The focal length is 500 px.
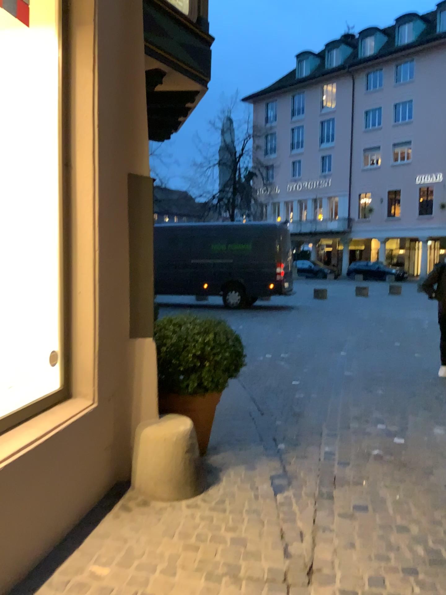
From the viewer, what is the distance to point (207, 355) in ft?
11.1

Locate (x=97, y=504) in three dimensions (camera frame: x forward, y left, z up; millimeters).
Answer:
(2748, 690, -1182)

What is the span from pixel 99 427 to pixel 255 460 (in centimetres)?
127

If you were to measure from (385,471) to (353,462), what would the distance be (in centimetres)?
24

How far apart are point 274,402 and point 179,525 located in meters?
2.44

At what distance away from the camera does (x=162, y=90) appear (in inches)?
179

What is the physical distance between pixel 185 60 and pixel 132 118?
184 cm

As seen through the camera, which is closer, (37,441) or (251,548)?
(37,441)

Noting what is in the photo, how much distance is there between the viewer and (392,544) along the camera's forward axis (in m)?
2.44

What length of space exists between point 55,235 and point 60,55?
0.91 metres

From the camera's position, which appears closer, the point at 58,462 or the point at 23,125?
the point at 58,462

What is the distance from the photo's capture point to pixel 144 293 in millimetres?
3092

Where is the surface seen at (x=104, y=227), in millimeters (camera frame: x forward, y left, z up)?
(2742, 650, 349)

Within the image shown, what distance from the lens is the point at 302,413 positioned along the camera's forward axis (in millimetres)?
4562

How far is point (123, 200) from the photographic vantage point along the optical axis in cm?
289

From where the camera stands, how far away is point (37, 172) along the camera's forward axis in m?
2.60

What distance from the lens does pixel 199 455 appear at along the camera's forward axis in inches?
122

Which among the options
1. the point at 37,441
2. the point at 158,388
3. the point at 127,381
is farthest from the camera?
the point at 158,388

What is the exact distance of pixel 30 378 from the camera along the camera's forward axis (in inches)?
105

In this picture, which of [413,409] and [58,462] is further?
[413,409]

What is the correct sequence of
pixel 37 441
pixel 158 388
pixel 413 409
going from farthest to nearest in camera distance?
pixel 413 409, pixel 158 388, pixel 37 441

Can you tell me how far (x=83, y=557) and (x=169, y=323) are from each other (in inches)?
63.7

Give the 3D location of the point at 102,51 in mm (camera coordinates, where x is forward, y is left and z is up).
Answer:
(2639, 638, 1276)
